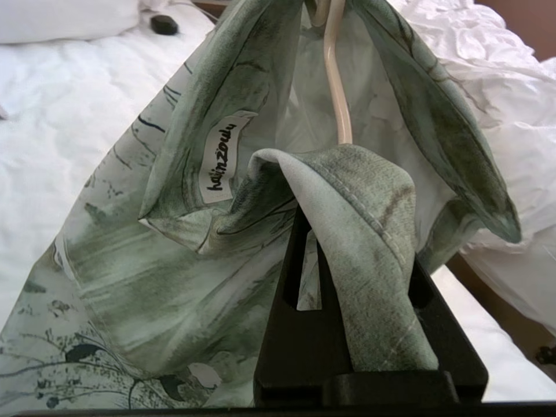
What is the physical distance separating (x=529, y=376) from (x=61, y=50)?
0.91 metres

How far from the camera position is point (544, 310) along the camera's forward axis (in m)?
0.87

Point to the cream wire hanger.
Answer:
(334, 86)

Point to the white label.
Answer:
(221, 160)

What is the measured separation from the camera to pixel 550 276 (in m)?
0.84

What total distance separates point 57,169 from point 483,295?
121.8 centimetres

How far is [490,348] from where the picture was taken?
451 mm

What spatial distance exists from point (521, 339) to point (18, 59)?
1474 mm

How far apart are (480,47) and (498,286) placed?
0.72m

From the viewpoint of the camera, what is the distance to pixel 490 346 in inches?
17.89

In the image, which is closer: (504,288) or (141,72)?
(141,72)

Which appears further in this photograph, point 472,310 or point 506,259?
point 506,259

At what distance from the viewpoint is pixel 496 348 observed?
454 millimetres

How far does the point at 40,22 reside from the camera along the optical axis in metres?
0.69

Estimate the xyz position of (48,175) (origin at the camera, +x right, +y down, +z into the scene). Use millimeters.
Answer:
(-293, -42, 501)

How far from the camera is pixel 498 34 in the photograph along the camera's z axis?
4.118 feet

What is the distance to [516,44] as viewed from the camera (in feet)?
4.10

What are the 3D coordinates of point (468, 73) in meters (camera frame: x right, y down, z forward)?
(0.510, -0.364, 0.975)

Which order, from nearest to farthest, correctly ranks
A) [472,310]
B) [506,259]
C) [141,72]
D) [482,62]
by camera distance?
[472,310]
[141,72]
[506,259]
[482,62]
